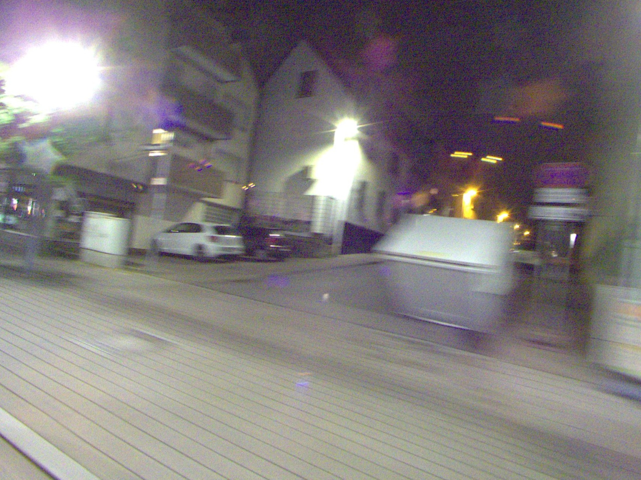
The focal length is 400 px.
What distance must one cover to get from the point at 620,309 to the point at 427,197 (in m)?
23.1

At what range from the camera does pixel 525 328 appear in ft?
25.9

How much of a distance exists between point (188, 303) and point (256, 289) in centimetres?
244

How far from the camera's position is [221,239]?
1436 cm

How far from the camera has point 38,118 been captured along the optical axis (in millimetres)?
9684

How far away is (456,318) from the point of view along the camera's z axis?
746 centimetres

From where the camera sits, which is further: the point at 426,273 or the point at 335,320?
the point at 335,320

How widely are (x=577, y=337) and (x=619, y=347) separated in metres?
1.72

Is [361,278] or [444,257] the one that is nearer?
[444,257]

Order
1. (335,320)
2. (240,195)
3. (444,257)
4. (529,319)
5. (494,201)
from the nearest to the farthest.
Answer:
(444,257), (335,320), (529,319), (240,195), (494,201)

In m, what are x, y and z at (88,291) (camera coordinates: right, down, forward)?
(-4.48, 0.95, 7.67)

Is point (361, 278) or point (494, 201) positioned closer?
point (361, 278)

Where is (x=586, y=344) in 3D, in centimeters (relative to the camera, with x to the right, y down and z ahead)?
(484, 183, 708)

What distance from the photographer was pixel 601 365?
6.00 metres

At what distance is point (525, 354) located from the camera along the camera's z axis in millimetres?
6305

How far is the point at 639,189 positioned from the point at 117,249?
12.1 meters

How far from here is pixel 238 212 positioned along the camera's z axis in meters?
22.0

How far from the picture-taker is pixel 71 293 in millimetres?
7364

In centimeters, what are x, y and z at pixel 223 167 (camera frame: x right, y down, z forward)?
(-499, -358, 2048)

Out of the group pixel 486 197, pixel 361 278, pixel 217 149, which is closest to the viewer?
pixel 361 278

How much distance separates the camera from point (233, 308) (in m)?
7.61

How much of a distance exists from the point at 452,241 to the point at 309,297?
360 cm

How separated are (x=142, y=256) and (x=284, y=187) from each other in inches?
361
